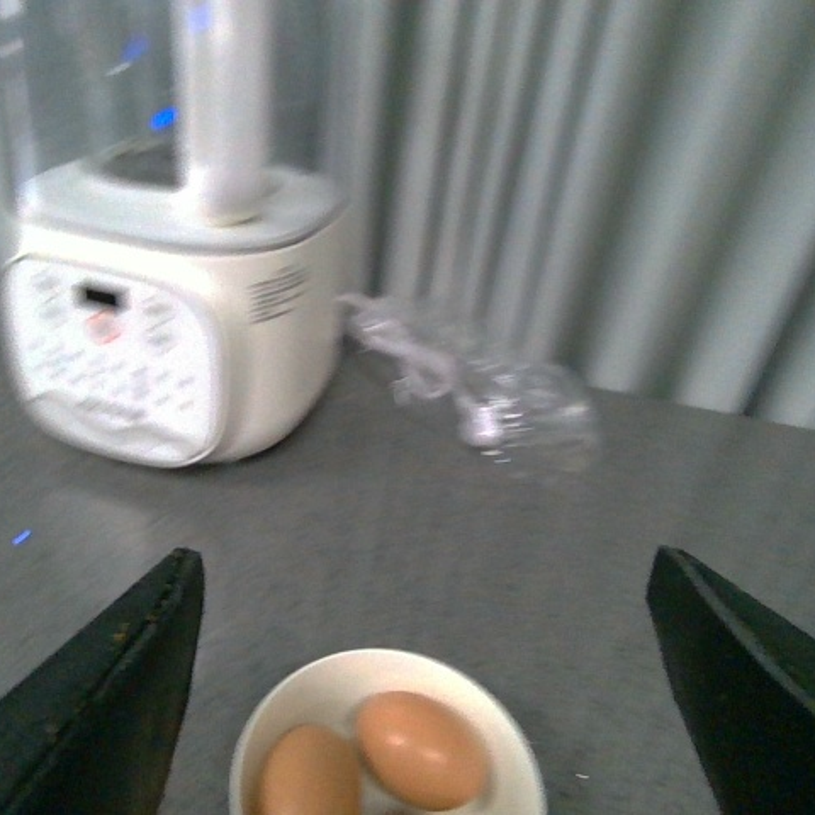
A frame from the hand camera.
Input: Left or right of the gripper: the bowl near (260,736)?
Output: left
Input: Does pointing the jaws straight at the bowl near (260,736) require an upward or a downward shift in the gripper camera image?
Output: down
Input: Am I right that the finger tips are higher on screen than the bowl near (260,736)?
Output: yes
